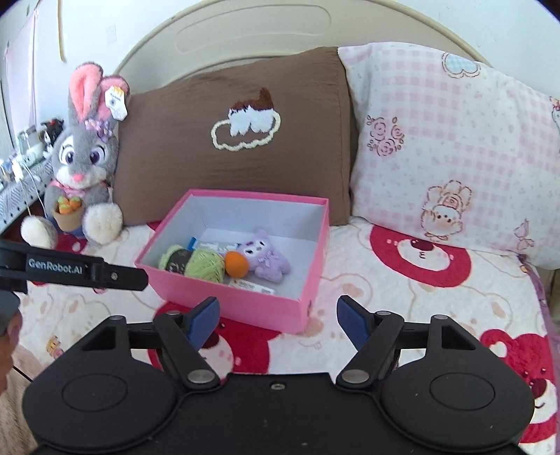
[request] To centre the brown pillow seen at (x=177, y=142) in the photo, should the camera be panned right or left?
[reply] Left.
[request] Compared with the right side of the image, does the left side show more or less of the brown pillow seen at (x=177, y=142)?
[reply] More.
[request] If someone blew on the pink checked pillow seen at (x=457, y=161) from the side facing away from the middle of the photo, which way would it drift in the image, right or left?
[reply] Left.
